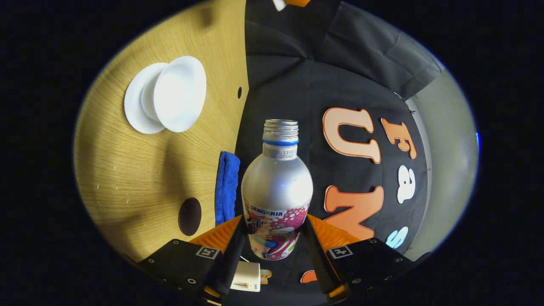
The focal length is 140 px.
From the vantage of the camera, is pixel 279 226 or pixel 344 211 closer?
pixel 279 226

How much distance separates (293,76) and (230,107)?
41.4 cm

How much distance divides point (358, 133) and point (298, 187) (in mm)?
626

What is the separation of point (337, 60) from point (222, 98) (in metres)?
0.772

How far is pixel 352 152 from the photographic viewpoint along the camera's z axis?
0.526m

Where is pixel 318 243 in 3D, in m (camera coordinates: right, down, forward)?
(0.035, 0.075, 0.079)

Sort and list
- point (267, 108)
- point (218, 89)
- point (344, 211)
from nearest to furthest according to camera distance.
point (218, 89)
point (344, 211)
point (267, 108)

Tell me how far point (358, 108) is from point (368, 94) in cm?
20.6

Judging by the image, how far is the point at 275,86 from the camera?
0.593 m

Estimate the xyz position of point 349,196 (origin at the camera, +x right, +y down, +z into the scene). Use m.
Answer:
(0.310, 0.182, 0.467)

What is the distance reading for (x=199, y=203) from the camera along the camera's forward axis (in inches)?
9.81

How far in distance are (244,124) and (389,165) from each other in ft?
2.498

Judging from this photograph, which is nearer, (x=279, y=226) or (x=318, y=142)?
(x=279, y=226)

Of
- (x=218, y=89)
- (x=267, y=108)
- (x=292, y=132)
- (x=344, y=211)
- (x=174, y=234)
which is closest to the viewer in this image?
(x=292, y=132)

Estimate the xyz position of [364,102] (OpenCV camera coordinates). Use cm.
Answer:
(54.0, -35.9, 61.0)

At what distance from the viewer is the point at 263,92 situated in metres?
0.592

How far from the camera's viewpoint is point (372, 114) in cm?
59.2

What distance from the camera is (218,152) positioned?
372 millimetres

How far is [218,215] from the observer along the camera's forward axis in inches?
13.45

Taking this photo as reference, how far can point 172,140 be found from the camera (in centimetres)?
16.7

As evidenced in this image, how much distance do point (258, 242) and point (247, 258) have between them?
0.531 m

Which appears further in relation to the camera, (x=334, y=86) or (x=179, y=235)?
(x=334, y=86)

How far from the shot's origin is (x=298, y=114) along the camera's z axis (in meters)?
0.564
